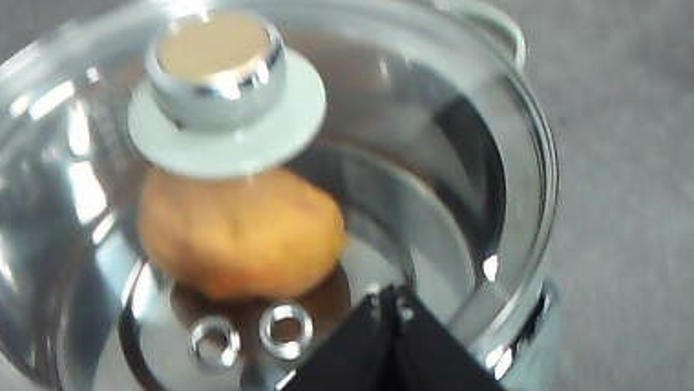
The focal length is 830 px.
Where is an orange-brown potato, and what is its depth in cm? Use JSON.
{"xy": [263, 236], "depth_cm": 33.1}
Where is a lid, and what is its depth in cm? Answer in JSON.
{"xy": [216, 105], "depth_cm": 26.6}
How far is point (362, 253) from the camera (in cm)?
41.9
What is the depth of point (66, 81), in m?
0.360
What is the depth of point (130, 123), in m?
0.288
